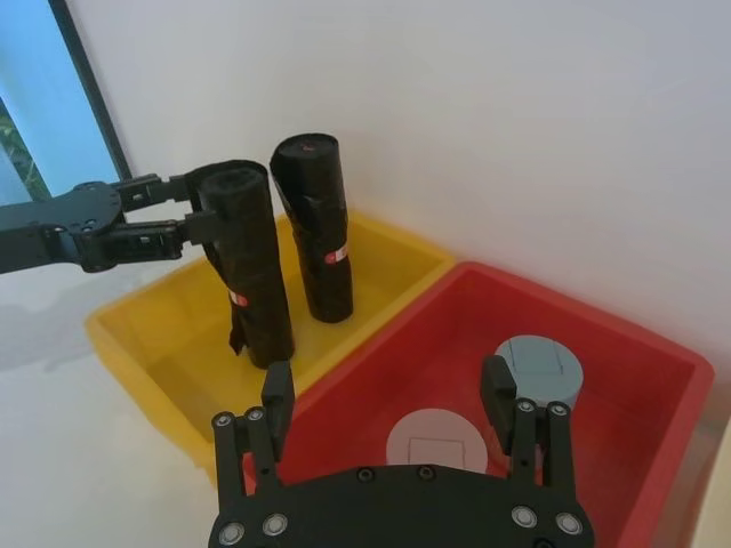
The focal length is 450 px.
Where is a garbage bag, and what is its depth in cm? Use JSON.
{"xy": [305, 160], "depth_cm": 30.9}
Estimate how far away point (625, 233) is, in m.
0.298
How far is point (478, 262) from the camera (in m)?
0.382
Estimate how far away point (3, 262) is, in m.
0.241
